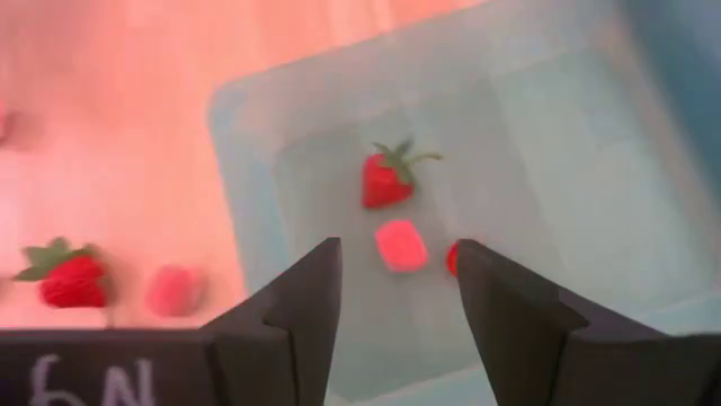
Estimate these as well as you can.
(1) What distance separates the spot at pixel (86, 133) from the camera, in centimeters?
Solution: About 25.3 cm from the camera.
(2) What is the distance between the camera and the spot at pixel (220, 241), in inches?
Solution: Roughly 9.2 in.
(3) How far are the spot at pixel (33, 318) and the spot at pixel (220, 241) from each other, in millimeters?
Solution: They're about 127 mm apart.
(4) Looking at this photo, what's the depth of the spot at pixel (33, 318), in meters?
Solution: 0.228 m from the camera.
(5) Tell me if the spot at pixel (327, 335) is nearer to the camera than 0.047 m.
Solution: no
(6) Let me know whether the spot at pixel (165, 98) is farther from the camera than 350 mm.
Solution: no
